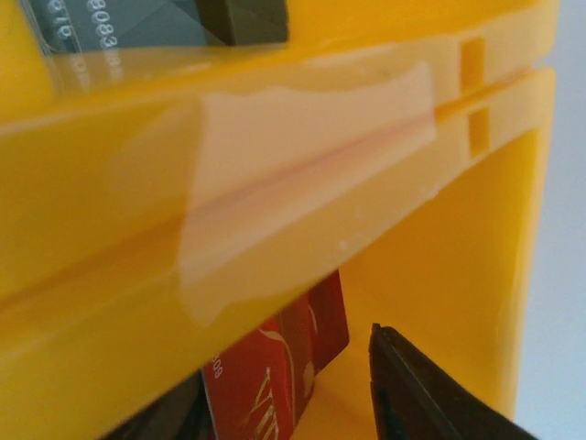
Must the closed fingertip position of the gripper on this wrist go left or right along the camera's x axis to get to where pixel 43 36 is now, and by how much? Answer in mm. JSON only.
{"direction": "left", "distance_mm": 48}

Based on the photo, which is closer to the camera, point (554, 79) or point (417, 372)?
point (417, 372)

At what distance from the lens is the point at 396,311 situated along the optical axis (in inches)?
4.86

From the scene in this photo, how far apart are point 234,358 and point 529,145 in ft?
0.250

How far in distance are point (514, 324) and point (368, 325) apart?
0.175 feet

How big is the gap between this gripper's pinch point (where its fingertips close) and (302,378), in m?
0.028

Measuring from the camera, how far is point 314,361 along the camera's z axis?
0.451ft

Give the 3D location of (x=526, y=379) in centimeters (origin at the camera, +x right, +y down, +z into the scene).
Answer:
(15.8, 10.9, 23.8)

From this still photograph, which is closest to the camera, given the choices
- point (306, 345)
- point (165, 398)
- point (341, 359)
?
point (165, 398)

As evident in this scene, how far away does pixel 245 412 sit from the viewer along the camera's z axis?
8.4cm

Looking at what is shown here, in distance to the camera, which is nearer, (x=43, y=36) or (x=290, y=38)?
(x=43, y=36)

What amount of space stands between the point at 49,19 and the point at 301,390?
0.389 feet

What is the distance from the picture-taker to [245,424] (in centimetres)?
8.5

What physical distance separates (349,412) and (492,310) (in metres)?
0.066

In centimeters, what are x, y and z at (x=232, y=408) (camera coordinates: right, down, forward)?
(-1.3, 4.4, 8.2)

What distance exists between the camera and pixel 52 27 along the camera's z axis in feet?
0.227

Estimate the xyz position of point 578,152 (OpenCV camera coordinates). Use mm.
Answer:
(133, -30, 165)

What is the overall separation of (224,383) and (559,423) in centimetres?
26.4

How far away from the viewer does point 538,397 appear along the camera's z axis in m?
0.236

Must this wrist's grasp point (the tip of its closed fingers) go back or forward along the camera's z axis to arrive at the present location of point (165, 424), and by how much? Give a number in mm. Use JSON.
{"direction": "back", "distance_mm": 35}

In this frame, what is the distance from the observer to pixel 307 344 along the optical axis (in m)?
0.117

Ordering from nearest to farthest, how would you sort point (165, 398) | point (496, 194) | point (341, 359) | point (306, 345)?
point (165, 398)
point (496, 194)
point (306, 345)
point (341, 359)

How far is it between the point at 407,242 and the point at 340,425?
71mm

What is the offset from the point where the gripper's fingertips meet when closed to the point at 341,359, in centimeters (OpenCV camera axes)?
(2.0, 2.4, 5.1)

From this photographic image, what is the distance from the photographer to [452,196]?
0.090 metres

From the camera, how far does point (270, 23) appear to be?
96 mm

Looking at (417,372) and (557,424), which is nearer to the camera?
(417,372)
